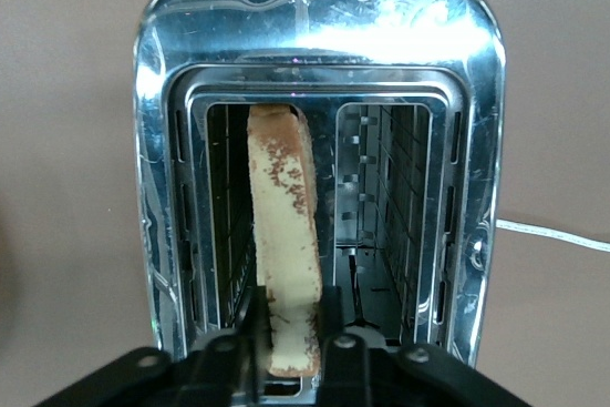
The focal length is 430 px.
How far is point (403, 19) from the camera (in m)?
0.159
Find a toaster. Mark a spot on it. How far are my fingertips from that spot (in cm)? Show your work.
Where the fingertips would meet: pixel (295, 309), depth: about 16.4 cm
Toaster: pixel (376, 43), depth: about 16.1 cm
Ahead = object depth - fingertip depth = 16.1 - 16.4 = -0.3 cm
Right of the fingertips: about 3.1 cm
Down from the fingertips: about -10.1 cm
Distance = sqrt(ahead^2 + right^2 + down^2) = sqrt((-0.3)^2 + 3.1^2 + (-10.1)^2) = 10.6 cm
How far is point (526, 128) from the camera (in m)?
0.353
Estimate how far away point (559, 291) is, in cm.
39.0
